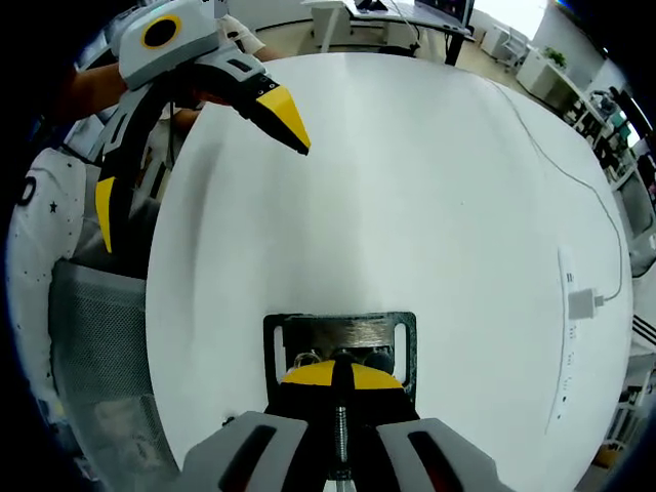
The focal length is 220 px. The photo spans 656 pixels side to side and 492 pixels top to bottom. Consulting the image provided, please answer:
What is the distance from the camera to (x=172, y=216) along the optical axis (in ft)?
0.716

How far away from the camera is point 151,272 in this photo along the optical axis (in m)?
0.203

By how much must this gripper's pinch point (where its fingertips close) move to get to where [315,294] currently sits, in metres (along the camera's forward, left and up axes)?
(0.068, 0.025, 0.030)

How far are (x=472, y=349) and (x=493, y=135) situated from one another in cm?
31.7

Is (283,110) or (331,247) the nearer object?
(283,110)

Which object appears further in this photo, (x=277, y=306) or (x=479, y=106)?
(x=479, y=106)

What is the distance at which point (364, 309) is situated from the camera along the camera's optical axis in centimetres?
19.0

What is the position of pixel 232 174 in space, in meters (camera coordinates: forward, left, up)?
(0.227, 0.128, 0.103)

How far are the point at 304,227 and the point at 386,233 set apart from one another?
80 millimetres

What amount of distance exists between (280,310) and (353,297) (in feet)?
0.221

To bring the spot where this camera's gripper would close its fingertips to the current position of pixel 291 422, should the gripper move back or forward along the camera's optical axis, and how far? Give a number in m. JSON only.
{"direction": "back", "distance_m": 0.074}

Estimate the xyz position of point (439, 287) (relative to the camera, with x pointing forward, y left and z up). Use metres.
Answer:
(0.192, -0.097, -0.027)

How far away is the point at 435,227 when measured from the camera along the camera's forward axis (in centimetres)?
20.6

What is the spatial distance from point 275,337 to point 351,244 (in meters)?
0.112

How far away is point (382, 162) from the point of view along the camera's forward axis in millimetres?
224

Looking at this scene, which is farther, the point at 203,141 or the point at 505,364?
the point at 203,141

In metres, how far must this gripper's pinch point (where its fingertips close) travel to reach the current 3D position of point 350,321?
0.029

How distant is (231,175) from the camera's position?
0.227m

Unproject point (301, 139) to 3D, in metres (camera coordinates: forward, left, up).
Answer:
(0.108, 0.020, 0.067)

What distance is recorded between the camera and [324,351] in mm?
140

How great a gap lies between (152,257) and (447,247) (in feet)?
1.157

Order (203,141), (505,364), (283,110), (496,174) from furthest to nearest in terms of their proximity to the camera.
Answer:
(203,141) > (496,174) > (505,364) > (283,110)

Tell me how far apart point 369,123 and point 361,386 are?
28.1 cm

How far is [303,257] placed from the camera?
20.1 cm

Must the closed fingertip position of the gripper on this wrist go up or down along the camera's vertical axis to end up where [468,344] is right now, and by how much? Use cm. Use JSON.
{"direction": "down", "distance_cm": 2.4}

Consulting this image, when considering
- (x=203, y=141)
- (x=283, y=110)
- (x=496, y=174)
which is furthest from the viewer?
(x=203, y=141)

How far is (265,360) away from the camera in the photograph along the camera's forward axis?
177 millimetres
